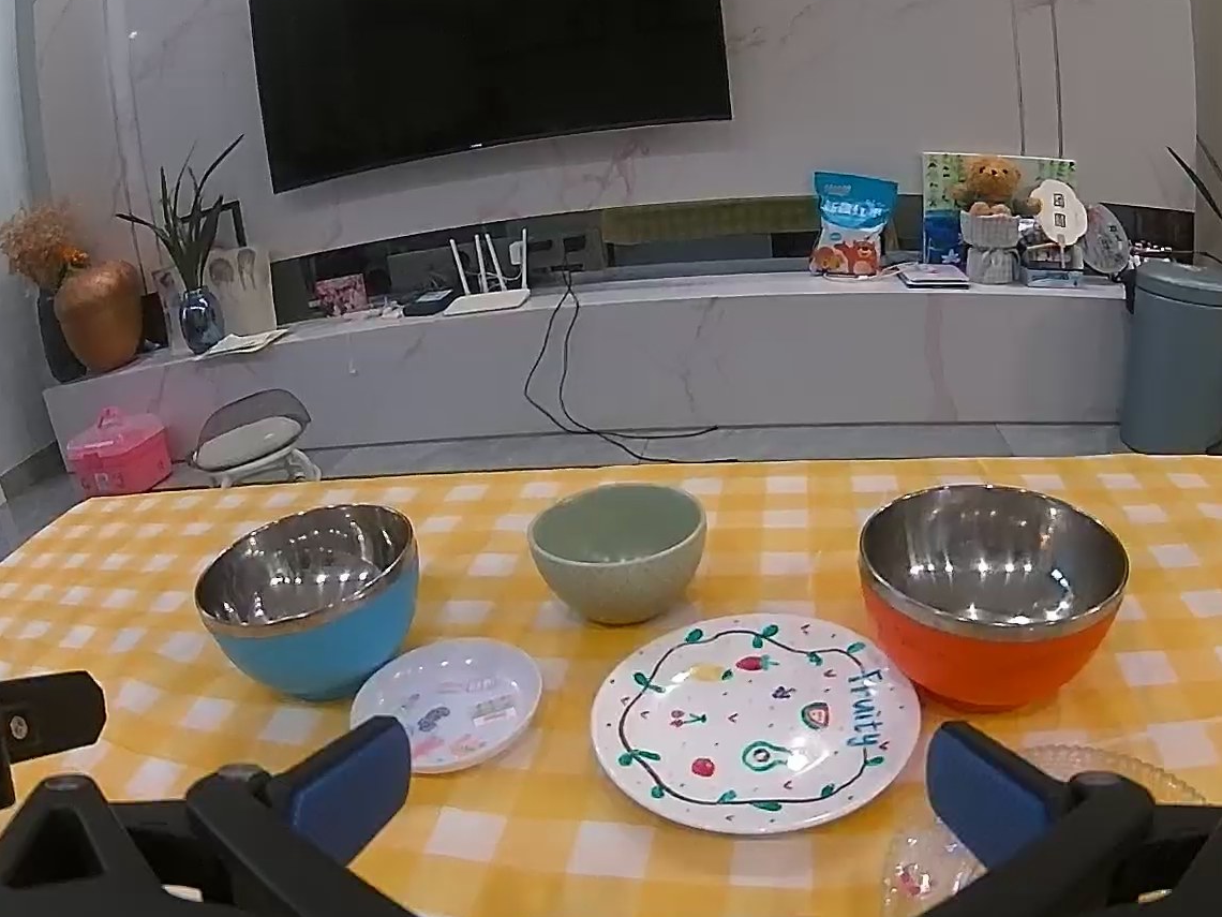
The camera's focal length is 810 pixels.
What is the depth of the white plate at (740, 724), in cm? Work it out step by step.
Physical size ~ 14.2 cm
Edges: (592, 725), (920, 725)
Size in pixels = 920 - 592 = 328 px
Depth = focal length * physical size / size in pixels = 810 * 14.2 / 328 = 35.1 cm
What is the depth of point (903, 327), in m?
1.601
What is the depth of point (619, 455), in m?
1.679
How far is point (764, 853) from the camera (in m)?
0.291
